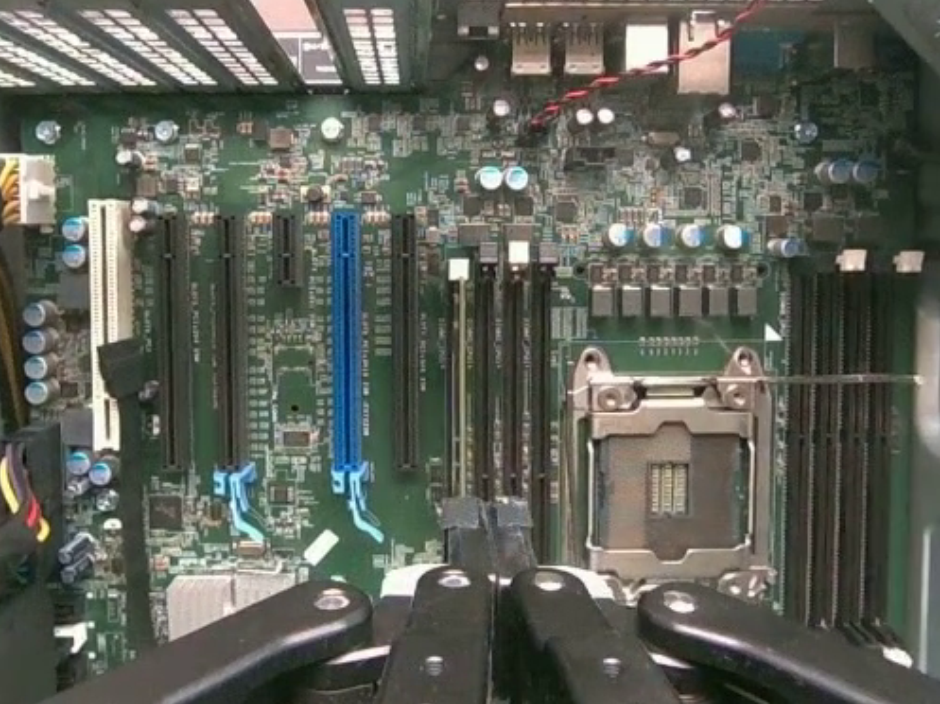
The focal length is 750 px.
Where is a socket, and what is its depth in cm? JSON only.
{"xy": [662, 470], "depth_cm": 26.9}
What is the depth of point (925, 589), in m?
0.268
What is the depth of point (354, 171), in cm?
26.5
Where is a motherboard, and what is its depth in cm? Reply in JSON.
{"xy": [286, 186], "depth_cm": 26.5}
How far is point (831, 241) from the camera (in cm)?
26.6
